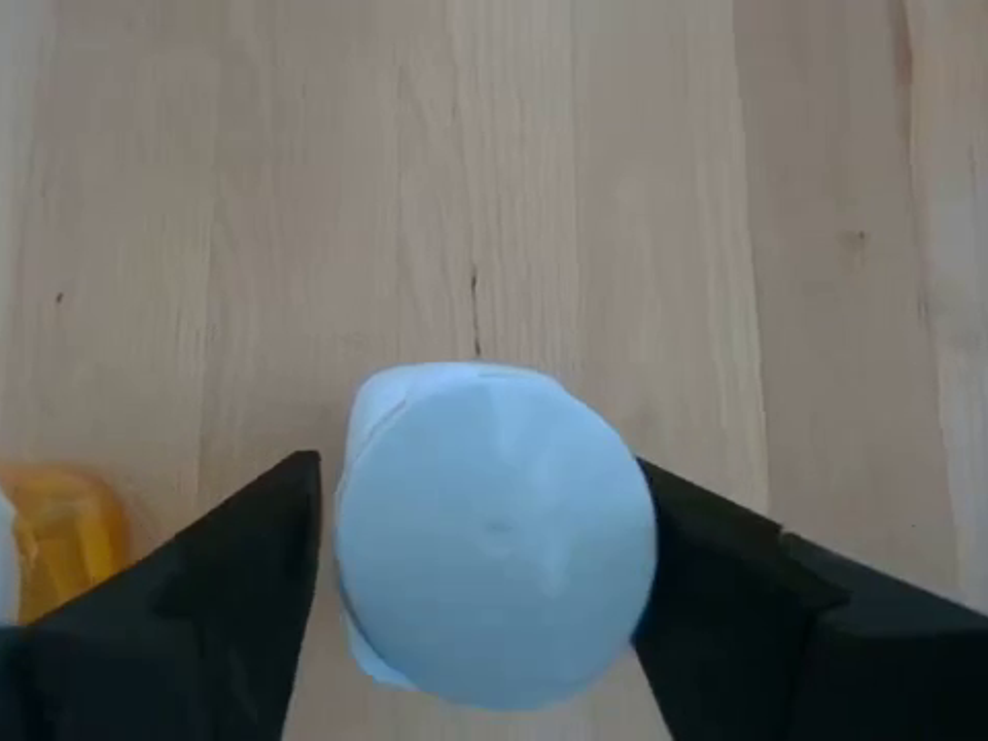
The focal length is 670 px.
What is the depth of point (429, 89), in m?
0.18
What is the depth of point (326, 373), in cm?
16.4
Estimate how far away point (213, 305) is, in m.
0.17
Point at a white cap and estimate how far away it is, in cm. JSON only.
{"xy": [495, 511], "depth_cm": 7.7}
